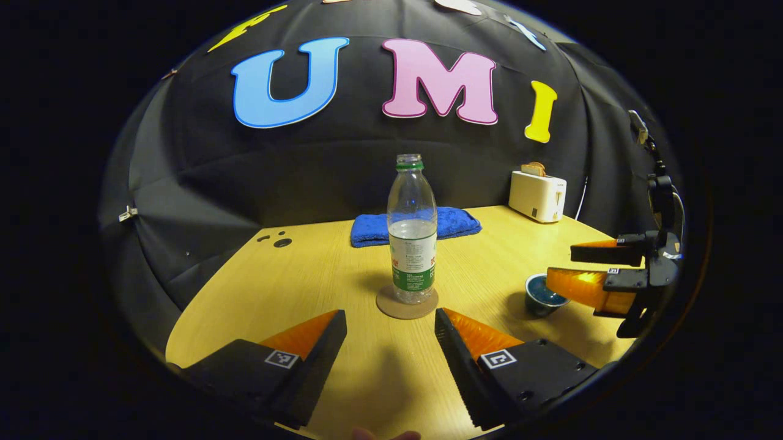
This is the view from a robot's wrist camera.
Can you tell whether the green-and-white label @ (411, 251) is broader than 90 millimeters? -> No
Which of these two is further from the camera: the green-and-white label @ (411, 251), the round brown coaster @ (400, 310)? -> The round brown coaster
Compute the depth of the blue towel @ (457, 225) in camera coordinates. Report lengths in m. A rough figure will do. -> ~0.49 meters
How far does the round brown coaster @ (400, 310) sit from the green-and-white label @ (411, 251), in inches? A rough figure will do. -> ~4 inches
